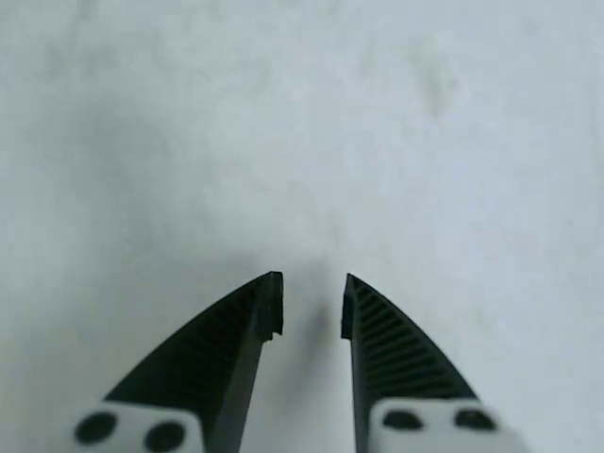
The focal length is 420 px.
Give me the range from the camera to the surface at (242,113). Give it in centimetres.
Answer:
16.9
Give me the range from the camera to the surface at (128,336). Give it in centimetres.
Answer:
16.3
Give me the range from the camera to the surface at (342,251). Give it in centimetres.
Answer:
16.6
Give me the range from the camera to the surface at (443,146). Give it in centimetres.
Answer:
17.1
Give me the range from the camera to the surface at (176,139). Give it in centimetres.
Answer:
16.9
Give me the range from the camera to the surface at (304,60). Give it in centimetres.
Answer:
17.1
